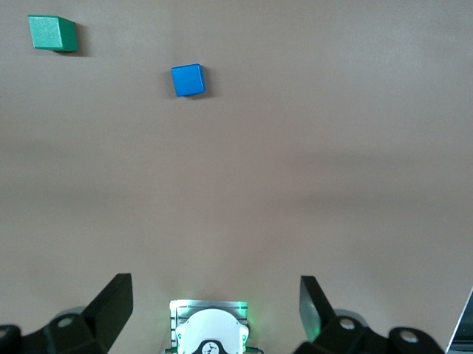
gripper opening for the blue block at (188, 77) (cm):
5.2
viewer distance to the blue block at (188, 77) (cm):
49.7
